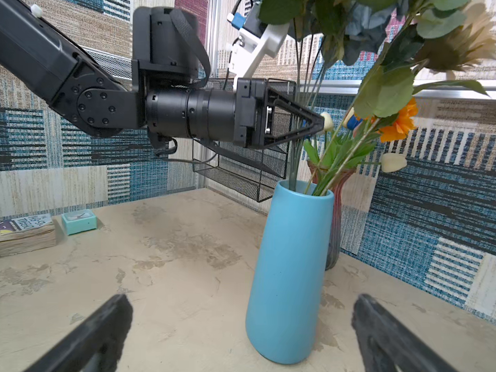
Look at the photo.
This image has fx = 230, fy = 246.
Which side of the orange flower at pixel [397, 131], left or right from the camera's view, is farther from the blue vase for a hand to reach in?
Right
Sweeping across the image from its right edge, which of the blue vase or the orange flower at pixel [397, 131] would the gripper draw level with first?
The orange flower
